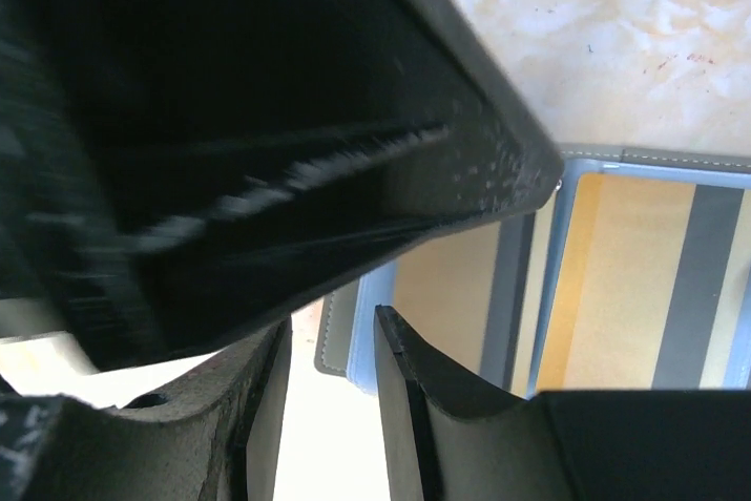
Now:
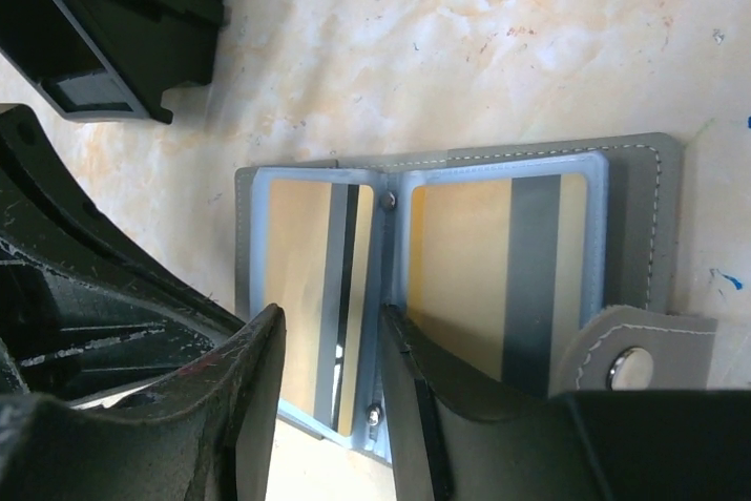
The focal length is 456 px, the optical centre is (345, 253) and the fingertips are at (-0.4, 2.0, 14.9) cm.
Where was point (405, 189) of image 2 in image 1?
[574, 174]
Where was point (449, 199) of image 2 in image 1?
[625, 190]
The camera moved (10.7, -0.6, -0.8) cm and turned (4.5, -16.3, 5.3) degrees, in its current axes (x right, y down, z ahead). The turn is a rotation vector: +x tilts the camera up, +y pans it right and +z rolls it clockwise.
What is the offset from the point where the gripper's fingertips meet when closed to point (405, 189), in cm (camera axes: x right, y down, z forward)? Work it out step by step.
Same point in image 1: (574, 174)
Lens distortion: small
With the camera's turn undone = (574, 174) rotated by (-4.5, 16.3, -5.3) degrees = (755, 166)
Parallax in x = 755 - 405 = 350 px
Pixels from centre = 755 - 345 = 410 px
Depth = (focal length · move right - pixels from centre · move ahead) / parallax = (456 · 10.7 - 410 · (-0.8)) / 350 = (4879.2 - (-328)) / 350 = 5207.2 / 350 = 14.9 cm
Right of the camera = (x - centre x) · depth / focal length = (405 - 345) · 14.9 / 456 = 2.0 cm
Down from the camera = (y - centre y) · depth / focal length = (189 - 253) · 14.9 / 456 = -2.1 cm
From the fingertips = (right, down, depth) - fingertips = (2.0, -2.1, 14.9) - (-0.4, 2.0, 14.9) = (2.4, -4.1, 0.0) cm
Between the fingers? no
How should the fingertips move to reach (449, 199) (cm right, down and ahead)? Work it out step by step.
Same point in image 1: (625, 190)
Lens distortion: small
With the camera's turn undone = (625, 190) rotated by (-4.5, 16.3, -5.3) degrees = (835, 176)
Parallax in x = 835 - 449 = 386 px
Pixels from centre = 835 - 345 = 490 px
Depth = (focal length · move right - pixels from centre · move ahead) / parallax = (456 · 10.7 - 490 · (-0.8)) / 386 = (4879.2 - (-392)) / 386 = 5271.2 / 386 = 13.7 cm
Right of the camera = (x - centre x) · depth / focal length = (449 - 345) · 13.7 / 456 = 3.1 cm
Down from the camera = (y - centre y) · depth / focal length = (199 - 253) · 13.7 / 456 = -1.6 cm
From the fingertips = (right, down, depth) - fingertips = (3.1, -1.6, 13.7) - (-0.4, 2.0, 14.9) = (3.5, -3.6, -1.2) cm
Between the fingers? no
